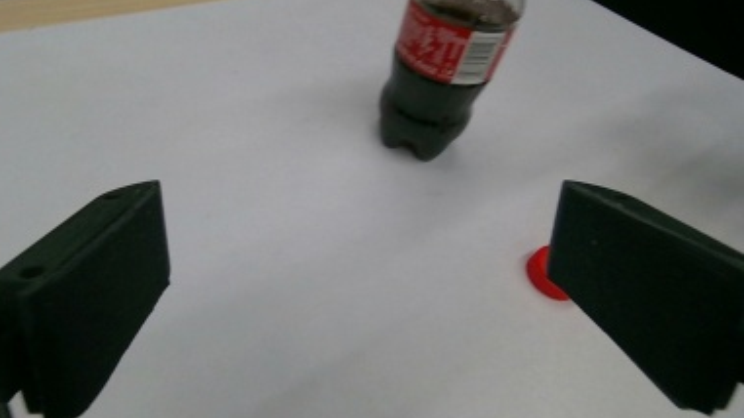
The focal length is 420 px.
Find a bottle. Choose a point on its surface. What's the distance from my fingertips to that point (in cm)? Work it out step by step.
Where the fingertips would meet: pixel (368, 219), depth ≈ 11.2 cm
Bottle: pixel (465, 4), depth ≈ 21.5 cm
Forward = object depth - fingertip depth = 21.5 - 11.2 = 10.3 cm
Right of the fingertips ≈ 6.0 cm
Down from the fingertips ≈ -10.4 cm
Distance = √(forward² + right² + down²) = √(10.3² + 6.0² + (-10.4)²) = 15.8 cm
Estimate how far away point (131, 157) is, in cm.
25.2
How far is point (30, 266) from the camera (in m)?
0.07
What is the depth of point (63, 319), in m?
0.07
